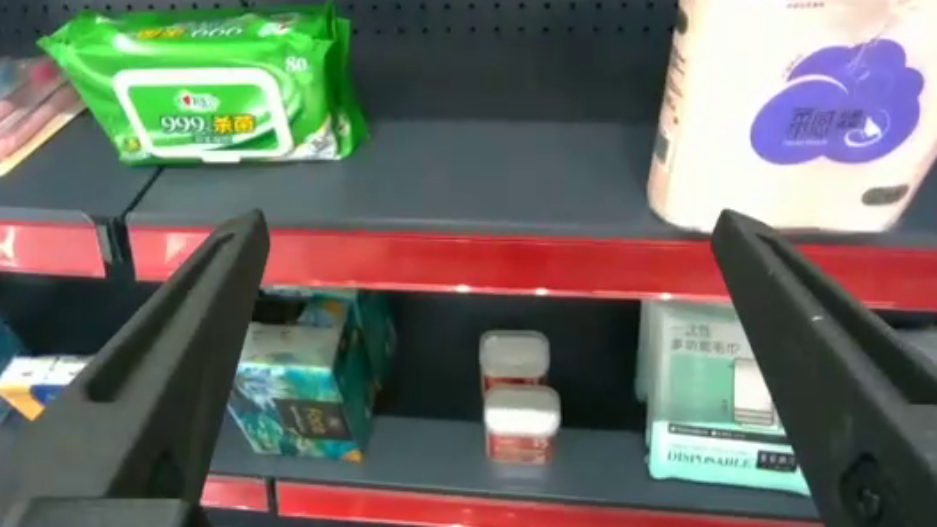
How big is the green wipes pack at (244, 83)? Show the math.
Physical size ≈ 19.1 cm
Edges: (78, 90), (350, 80)
Size in pixels = √((350 − 78)² + (90 − 80)²) = 272 px
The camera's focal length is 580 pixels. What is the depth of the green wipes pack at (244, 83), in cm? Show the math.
Distance = focal length × physical size / size in pixels = 580 × 19.1 / 272 = 40.7 cm
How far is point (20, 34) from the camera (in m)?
0.63
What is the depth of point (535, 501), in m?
0.65
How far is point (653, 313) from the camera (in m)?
0.69
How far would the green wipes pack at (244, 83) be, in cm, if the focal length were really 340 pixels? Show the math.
Distance = focal length × physical size / size in pixels = 340 × 19.1 / 272 = 23.9 cm
